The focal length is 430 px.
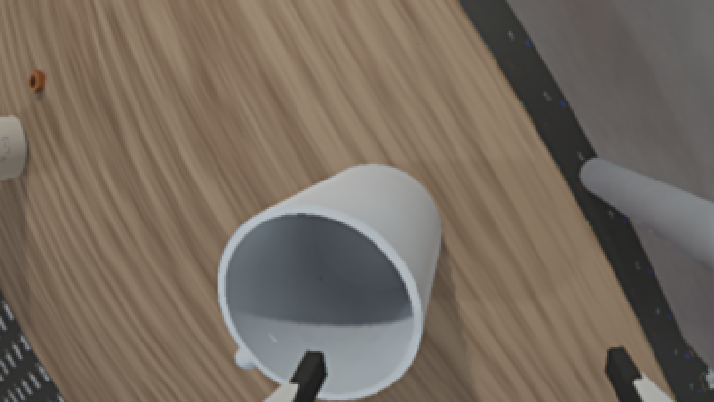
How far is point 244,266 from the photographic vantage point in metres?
0.170

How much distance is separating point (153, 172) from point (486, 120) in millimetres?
221

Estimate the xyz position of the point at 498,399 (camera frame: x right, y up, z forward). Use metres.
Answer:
(0.086, -0.131, 0.253)

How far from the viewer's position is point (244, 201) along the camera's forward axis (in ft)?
0.872

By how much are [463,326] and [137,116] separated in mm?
255

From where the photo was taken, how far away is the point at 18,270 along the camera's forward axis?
0.357 m

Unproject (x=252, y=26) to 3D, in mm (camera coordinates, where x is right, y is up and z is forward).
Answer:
(-66, 102, 243)

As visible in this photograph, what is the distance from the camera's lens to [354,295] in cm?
24.2

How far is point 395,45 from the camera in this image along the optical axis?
224 millimetres

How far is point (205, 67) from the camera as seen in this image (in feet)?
0.839

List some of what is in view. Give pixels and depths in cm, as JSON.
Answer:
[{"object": "mug", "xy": [334, 280], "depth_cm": 24.9}, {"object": "nut", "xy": [36, 80], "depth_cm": 30.1}]

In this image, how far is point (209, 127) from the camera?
26.3cm

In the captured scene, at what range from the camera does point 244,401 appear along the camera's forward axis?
11.95 inches
